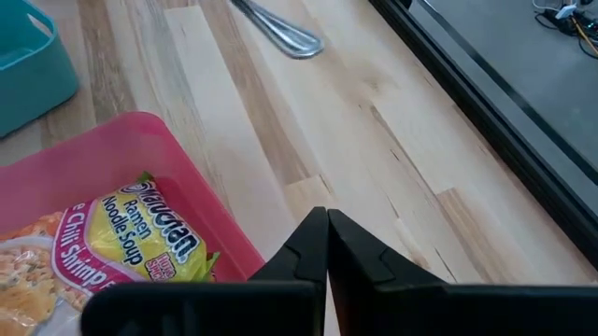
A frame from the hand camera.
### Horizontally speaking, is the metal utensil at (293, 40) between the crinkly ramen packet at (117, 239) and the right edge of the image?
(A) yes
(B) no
(A) yes

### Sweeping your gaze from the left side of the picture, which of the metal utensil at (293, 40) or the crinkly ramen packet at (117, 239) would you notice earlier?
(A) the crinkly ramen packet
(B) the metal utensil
(A) the crinkly ramen packet

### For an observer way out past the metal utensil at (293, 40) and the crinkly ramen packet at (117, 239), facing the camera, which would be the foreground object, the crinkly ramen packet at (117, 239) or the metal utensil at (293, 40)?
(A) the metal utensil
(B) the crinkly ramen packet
(A) the metal utensil

